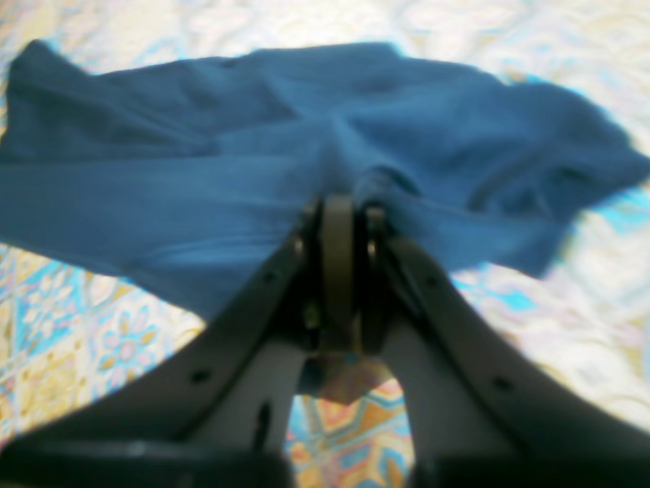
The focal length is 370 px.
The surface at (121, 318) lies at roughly 0.325 m from the camera.
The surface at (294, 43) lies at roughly 0.340 m from the camera.
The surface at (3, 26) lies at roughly 0.611 m from the camera.
